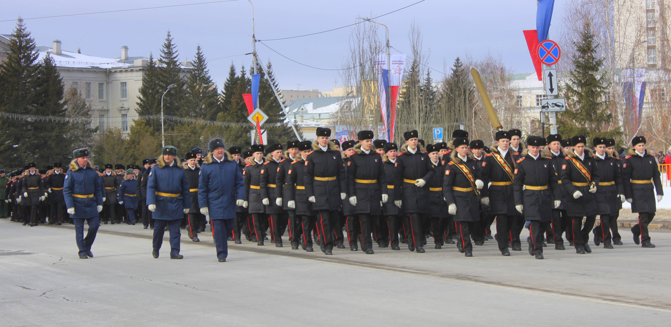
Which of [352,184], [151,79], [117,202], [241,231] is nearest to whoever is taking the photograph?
[352,184]

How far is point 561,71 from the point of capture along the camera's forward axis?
142 feet

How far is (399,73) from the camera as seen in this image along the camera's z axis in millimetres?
34719

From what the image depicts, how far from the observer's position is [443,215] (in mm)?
12438

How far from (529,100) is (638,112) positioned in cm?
4244

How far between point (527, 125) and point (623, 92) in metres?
24.9

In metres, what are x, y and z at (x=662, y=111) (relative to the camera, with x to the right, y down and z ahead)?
(19.50, -3.10, 39.41)

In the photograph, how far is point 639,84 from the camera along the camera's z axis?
1564 inches

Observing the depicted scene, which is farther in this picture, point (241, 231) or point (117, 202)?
point (117, 202)

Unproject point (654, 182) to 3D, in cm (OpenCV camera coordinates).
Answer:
(597, 35, 1238)

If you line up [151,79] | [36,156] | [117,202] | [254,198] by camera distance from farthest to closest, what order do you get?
1. [151,79]
2. [36,156]
3. [117,202]
4. [254,198]

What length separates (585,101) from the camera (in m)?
32.2

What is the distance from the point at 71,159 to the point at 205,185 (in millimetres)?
54007

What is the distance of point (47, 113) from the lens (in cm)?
5672

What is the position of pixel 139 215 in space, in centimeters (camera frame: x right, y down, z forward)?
(-700, 184, 2359)

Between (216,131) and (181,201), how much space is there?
170ft

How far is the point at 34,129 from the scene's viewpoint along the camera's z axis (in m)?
57.2

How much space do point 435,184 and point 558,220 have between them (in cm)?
228

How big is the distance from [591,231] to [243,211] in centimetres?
815

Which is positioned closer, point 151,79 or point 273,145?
point 273,145

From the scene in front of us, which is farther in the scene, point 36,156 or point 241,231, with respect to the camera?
point 36,156

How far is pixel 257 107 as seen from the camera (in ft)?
81.9

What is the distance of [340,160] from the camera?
39.1 ft
